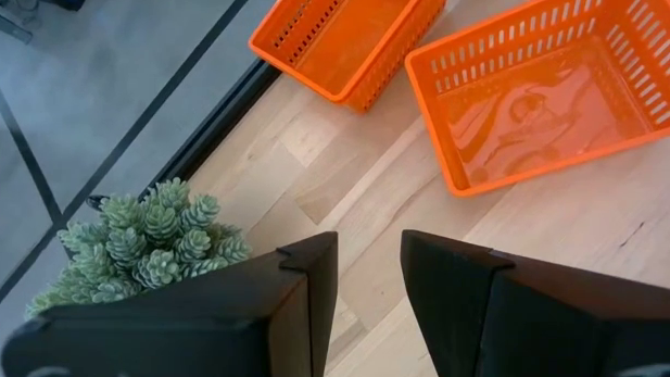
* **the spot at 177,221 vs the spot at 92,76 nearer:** the spot at 177,221
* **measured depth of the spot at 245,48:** 1.35 meters
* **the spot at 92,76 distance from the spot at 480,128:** 2.00 meters
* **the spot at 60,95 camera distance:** 1.77 meters
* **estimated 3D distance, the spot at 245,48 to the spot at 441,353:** 1.45 meters
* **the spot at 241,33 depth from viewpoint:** 1.38 meters
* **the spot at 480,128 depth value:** 0.27 meters
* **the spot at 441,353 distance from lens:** 0.08 meters
